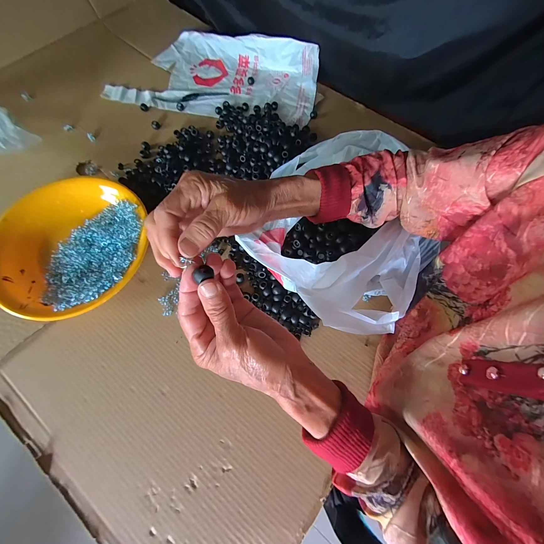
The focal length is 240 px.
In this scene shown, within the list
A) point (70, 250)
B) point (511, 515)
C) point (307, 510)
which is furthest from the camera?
point (70, 250)

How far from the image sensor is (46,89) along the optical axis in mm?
544

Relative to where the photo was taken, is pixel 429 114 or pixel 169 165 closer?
pixel 169 165

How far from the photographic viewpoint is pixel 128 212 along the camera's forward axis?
0.41m

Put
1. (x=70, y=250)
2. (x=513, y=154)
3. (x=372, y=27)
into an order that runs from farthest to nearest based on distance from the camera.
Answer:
(x=372, y=27), (x=70, y=250), (x=513, y=154)

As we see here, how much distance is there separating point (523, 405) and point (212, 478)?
340 millimetres

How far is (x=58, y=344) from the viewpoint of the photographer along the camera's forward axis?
36.8 cm

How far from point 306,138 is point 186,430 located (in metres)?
0.56

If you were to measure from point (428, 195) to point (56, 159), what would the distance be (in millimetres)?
665

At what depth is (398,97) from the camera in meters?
0.50

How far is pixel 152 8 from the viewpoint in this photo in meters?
0.64

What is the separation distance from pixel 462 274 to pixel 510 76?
1.225 feet

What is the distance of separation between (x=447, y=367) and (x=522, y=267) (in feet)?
0.37

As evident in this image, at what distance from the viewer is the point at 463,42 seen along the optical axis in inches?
15.54

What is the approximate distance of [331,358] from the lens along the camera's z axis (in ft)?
1.20

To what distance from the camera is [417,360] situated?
0.27 metres

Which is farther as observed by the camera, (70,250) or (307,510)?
(70,250)

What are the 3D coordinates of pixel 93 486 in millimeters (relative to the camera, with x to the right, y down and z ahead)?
(-228, 273, 307)

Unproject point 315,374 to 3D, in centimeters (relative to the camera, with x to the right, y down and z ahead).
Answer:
(4.0, 9.4, 22.3)

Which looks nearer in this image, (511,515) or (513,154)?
(511,515)

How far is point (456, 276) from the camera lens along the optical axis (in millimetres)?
283

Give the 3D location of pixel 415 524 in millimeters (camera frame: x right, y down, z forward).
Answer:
(122, 214, 204)

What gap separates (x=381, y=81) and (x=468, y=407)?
0.59 m
